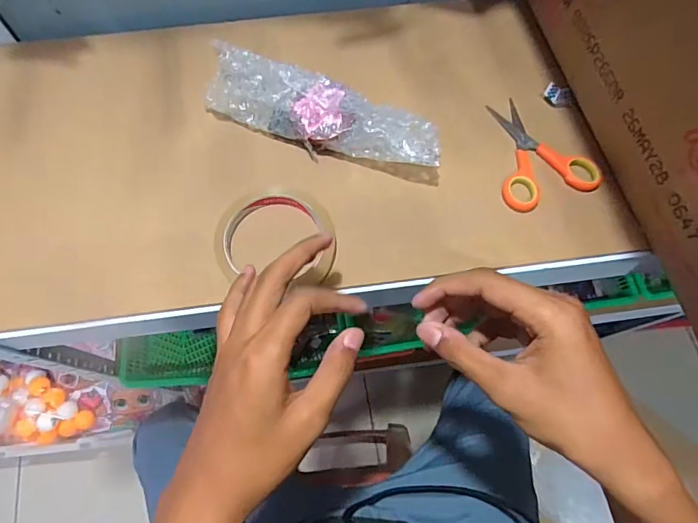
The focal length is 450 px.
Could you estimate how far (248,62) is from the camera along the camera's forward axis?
14.17 inches

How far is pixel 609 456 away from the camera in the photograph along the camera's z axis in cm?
24.0

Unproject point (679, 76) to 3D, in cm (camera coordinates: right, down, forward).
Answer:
(22.5, -12.7, 32.1)

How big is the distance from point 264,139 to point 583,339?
299mm

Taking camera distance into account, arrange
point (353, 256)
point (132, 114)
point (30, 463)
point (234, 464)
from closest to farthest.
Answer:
point (234, 464)
point (353, 256)
point (132, 114)
point (30, 463)

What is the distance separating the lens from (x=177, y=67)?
0.420 m

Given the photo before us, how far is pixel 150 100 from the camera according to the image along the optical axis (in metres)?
0.411

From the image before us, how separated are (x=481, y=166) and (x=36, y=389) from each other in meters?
0.979

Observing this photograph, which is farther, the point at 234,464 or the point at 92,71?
the point at 92,71

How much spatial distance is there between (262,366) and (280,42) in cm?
35.2

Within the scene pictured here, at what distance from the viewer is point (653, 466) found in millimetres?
240

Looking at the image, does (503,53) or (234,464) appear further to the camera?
(503,53)

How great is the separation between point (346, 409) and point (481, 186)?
0.750 meters

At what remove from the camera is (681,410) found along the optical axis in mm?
1163

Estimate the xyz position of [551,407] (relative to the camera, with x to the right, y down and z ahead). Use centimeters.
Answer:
(10.6, 7.7, 24.2)

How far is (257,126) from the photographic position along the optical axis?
398mm

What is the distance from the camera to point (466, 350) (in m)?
0.269

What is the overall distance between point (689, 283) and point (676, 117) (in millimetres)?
121

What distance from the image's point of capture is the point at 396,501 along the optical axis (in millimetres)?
492

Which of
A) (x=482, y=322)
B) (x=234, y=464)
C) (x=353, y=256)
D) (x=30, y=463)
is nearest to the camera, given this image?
(x=234, y=464)

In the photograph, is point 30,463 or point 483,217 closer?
point 483,217

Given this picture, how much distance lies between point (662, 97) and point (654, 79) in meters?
0.015

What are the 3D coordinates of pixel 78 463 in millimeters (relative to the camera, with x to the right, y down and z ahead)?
(-623, 465, 985)
